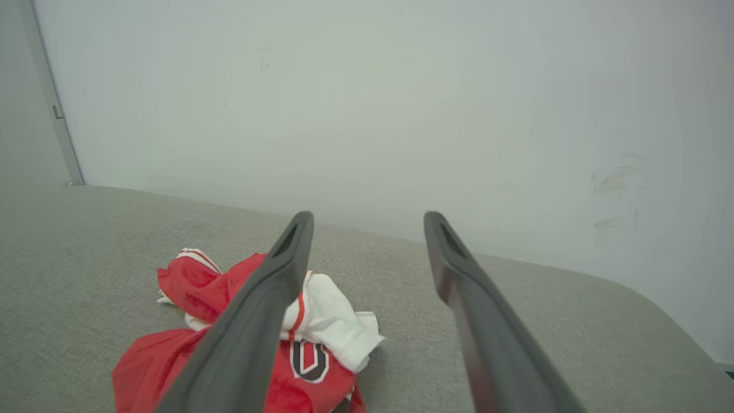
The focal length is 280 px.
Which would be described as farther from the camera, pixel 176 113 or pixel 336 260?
pixel 176 113

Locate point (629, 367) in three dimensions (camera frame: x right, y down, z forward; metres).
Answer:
(0.262, 0.164, 0.261)

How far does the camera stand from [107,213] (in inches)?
17.10

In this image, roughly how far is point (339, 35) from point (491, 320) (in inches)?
23.42

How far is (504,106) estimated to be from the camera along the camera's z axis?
1.711 ft

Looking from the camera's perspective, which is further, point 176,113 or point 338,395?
point 176,113

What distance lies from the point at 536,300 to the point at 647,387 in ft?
0.41

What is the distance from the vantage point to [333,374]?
164 mm

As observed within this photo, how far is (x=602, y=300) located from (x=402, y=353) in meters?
0.31

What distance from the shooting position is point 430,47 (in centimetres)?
51.4

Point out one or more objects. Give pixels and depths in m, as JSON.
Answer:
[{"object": "garment", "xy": [190, 287], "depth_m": 0.227}]

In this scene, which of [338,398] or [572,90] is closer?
[338,398]

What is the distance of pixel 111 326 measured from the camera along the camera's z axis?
0.797ft

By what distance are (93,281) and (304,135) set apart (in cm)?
43.8

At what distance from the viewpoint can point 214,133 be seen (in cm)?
66.9

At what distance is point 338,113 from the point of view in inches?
23.21

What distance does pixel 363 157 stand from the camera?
2.004ft

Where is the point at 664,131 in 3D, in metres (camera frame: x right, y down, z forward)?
(0.542, -0.129, 0.479)
